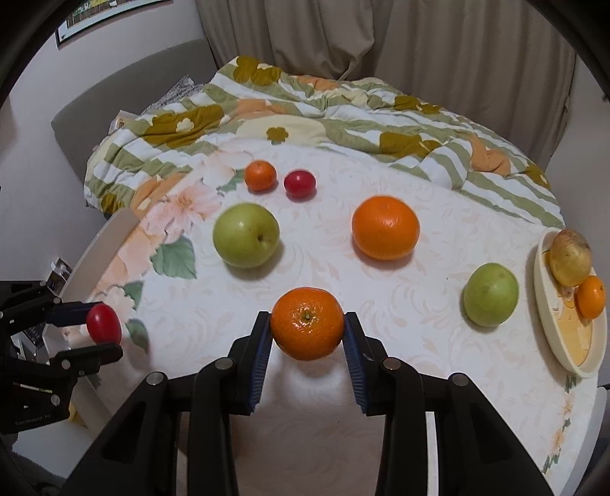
Which is farther out, the round table @ (489,362) or the mandarin @ (307,322)? Reply in plain English.
I'd go with the round table.

camera to point (312,326) longer than camera to point (249,294)? (yes/no)
no

Relative to the camera, is point (375,262) nearer than point (220,156)? (yes/no)
yes

Next, the distance between the mandarin @ (307,322) and the round table @ (489,362). I need it in cm. Round it. Reply in plain English.
Roughly 17 centimeters.

Work out which of point (483,189) and point (162,317) is closer to the camera. Reply in plain English.
Point (162,317), I think.

Range to point (351,329) in cm? Round it. Reply in plain English.
I'd estimate 10 centimeters.

